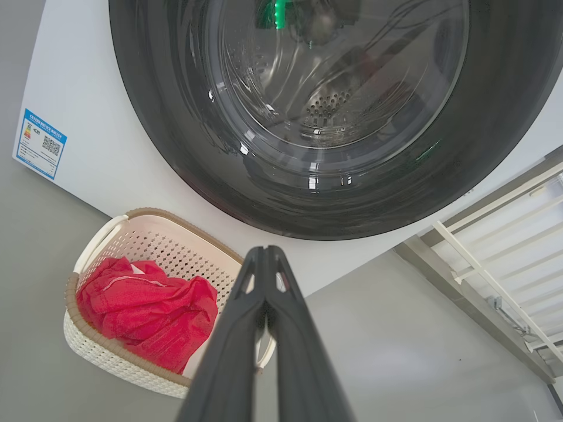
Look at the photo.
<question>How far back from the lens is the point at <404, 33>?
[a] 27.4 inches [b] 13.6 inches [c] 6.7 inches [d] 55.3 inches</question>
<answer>b</answer>
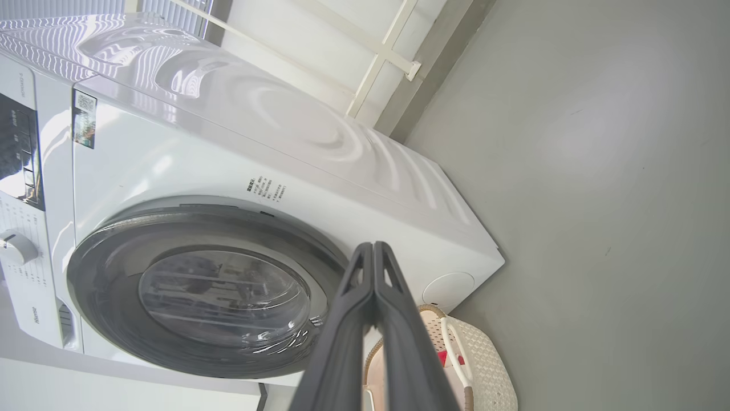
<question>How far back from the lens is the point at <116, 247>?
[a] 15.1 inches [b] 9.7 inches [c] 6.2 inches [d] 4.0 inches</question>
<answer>a</answer>
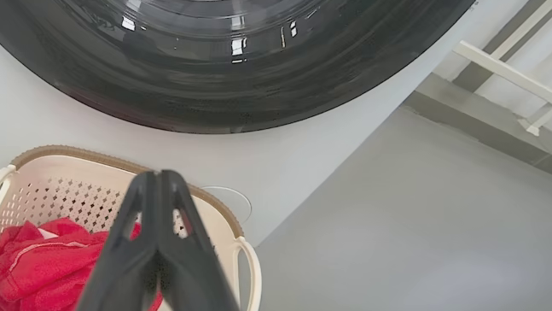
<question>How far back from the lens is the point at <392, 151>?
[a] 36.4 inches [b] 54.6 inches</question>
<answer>b</answer>
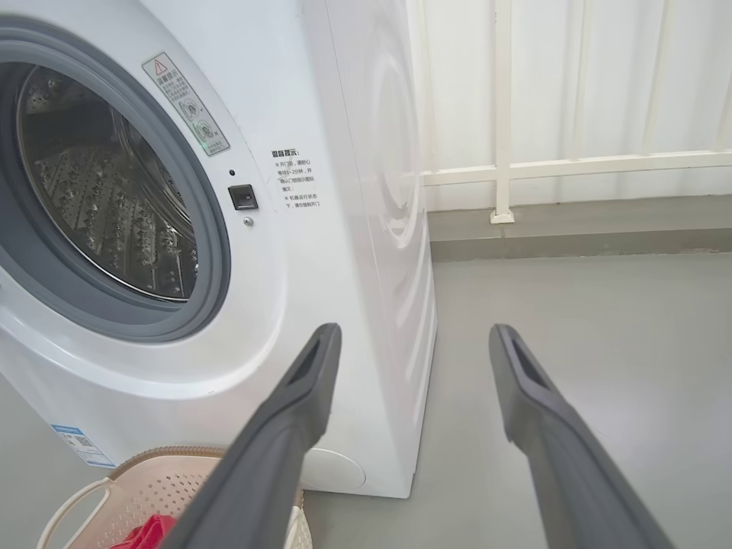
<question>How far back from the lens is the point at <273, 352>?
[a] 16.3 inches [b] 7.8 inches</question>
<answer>a</answer>
